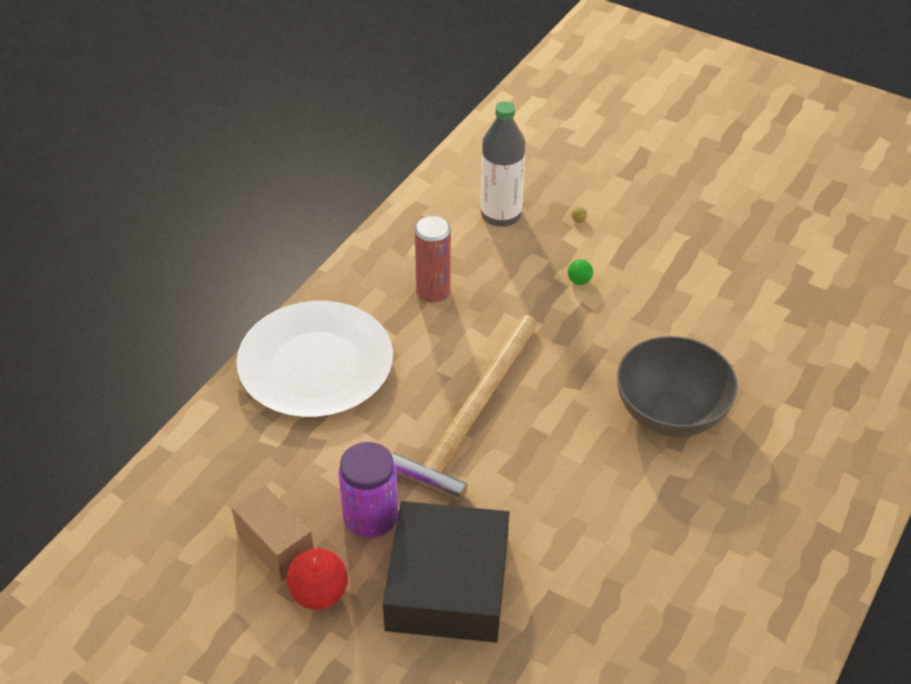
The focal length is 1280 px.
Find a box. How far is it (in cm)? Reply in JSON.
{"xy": [271, 531], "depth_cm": 158.9}
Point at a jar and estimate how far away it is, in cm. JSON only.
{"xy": [368, 489], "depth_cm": 157.7}
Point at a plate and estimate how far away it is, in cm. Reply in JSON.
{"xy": [314, 358], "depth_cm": 186.1}
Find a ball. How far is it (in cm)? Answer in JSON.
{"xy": [579, 214], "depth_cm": 205.0}
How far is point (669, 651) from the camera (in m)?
1.54
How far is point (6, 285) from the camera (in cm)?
285.4
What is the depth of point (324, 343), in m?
1.88
